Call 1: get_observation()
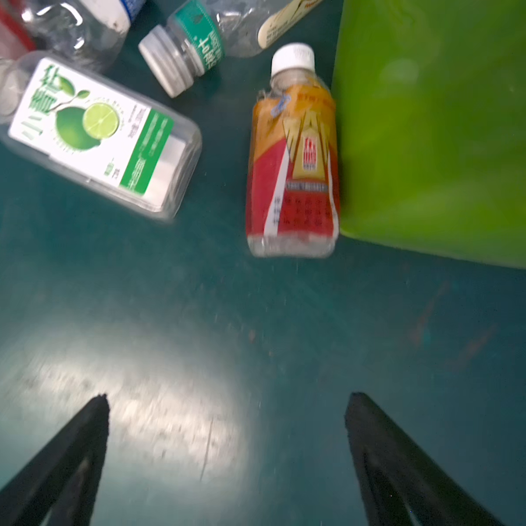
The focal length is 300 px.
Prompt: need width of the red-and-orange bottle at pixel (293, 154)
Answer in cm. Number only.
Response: 5.5

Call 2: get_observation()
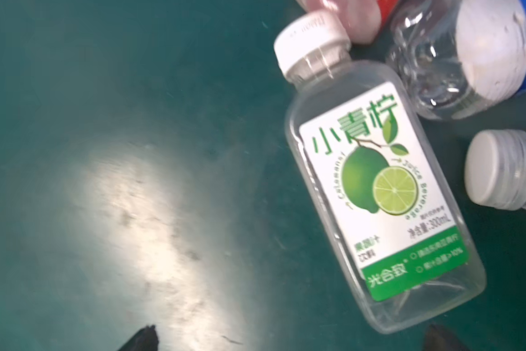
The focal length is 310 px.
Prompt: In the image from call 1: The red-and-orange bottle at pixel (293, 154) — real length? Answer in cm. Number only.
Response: 13.0

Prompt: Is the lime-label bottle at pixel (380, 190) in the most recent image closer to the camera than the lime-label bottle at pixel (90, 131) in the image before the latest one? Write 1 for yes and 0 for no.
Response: 1

